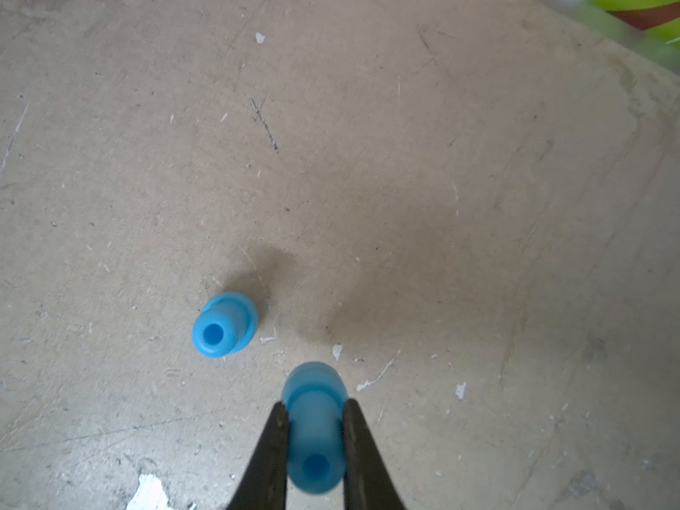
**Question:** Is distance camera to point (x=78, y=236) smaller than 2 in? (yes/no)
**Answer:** No

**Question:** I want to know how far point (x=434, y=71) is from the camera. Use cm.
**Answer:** 17.5 cm

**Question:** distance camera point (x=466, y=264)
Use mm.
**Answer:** 171 mm

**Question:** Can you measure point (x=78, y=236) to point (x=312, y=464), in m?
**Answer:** 0.145 m

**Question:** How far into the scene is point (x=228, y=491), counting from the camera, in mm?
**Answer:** 137 mm

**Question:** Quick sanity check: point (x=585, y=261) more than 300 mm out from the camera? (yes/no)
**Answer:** No

